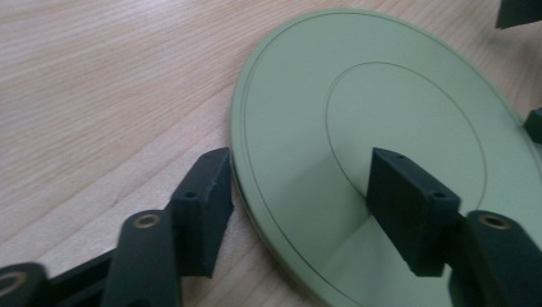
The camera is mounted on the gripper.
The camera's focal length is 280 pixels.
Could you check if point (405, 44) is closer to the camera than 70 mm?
no
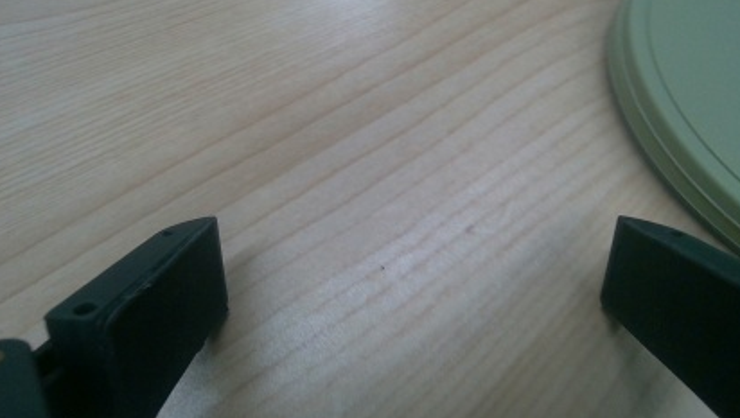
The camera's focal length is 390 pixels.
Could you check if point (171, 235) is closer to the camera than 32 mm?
no
